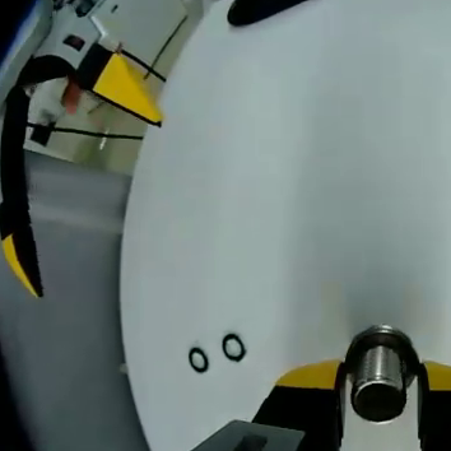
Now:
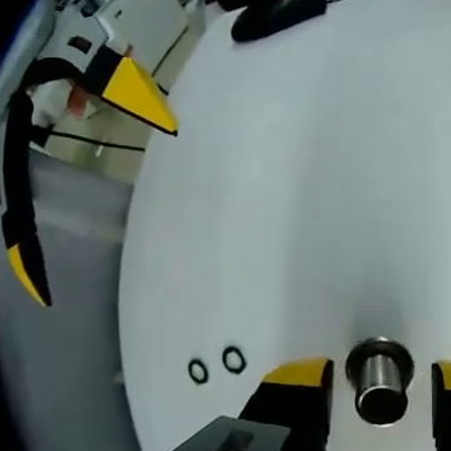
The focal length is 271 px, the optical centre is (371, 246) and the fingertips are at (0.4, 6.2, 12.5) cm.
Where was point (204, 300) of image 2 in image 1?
[203, 286]
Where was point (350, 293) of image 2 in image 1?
[351, 280]
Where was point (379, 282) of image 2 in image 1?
[381, 268]
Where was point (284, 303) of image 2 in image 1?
[283, 289]
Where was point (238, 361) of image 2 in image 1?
[238, 349]
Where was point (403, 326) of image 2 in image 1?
[407, 317]
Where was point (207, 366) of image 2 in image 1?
[207, 354]
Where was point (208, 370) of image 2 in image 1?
[208, 358]
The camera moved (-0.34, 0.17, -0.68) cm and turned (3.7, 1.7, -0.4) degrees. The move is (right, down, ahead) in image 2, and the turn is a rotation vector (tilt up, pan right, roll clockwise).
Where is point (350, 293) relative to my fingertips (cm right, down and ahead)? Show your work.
Same point in image 1: (351, 280)
Lens distortion: small
Without the rotation = (351, 280) rotated by (-3.7, -1.7, 0.4) degrees = (342, 298)
Parallax in x = 342 - 350 = -8 px, too small to triangulate
Estimated depth ≈ 15.7 cm
Right of the camera = (x - centre x) * depth / focal length = (350 - 371) * 15.7 / 271 = -1.2 cm
Down from the camera = (y - centre y) * depth / focal length = (293 - 246) * 15.7 / 271 = 2.7 cm
Offset = (right, down, depth) - fingertips = (-1.2, 2.7, 15.7) - (0.4, 6.2, 12.5) = (-1.6, -3.5, 3.2) cm
Is that point where the fingertips would close? no
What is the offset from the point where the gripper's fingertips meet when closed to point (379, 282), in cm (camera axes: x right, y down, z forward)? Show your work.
Same point in image 1: (381, 268)
Lens distortion: small
Without the rotation = (381, 268) rotated by (-3.7, -1.7, 0.4) degrees = (373, 286)
Parallax in x = 373 - 379 = -6 px, too small to triangulate
Estimated depth ≈ 15.8 cm
Right of the camera = (x - centre x) * depth / focal length = (379 - 371) * 15.8 / 271 = 0.5 cm
Down from the camera = (y - centre y) * depth / focal length = (282 - 246) * 15.8 / 271 = 2.1 cm
Offset = (right, down, depth) - fingertips = (0.5, 2.1, 15.8) - (0.4, 6.2, 12.5) = (0.1, -4.1, 3.3) cm
Is that point where the fingertips would close? no
